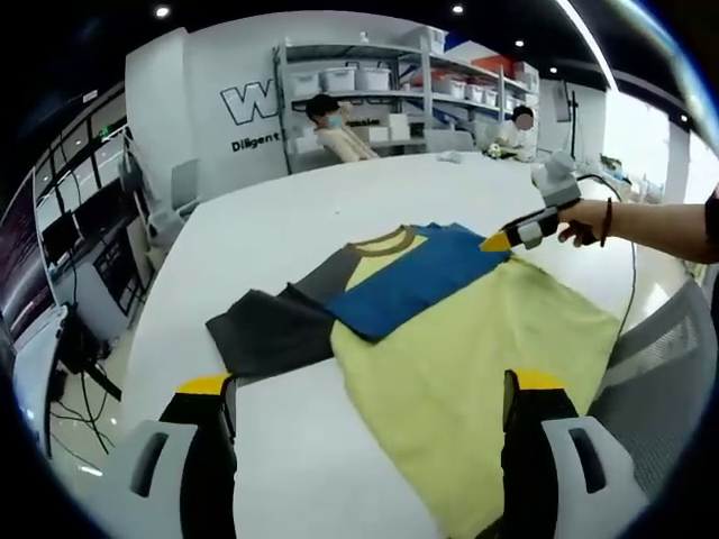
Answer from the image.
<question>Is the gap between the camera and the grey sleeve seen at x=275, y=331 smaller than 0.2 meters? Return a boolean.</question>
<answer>False</answer>
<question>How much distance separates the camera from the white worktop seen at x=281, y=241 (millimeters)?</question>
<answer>468 millimeters or so.</answer>
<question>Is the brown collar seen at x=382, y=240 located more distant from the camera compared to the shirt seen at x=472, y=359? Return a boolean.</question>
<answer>True</answer>
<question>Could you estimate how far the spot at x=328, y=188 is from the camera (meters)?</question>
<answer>About 0.751 meters from the camera.</answer>
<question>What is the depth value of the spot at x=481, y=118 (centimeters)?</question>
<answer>It's 301.1 centimeters away.</answer>
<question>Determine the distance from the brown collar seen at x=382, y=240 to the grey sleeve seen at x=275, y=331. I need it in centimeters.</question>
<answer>25.0 centimeters or so.</answer>
